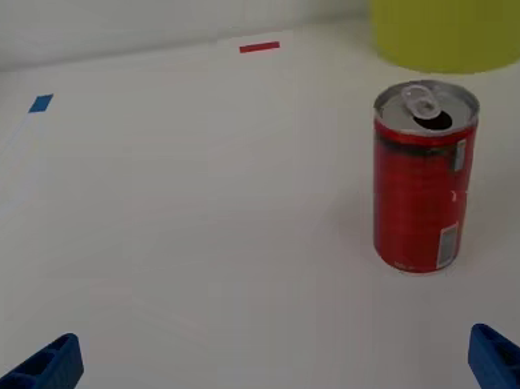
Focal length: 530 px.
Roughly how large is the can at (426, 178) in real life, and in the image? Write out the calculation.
True size ~ 11.1 cm
Edge pixels: (426, 79), (426, 273)
Size in the image = 273 - 79 = 194 px
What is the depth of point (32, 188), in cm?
42.7
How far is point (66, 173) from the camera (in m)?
0.438
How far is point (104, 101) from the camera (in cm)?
53.5
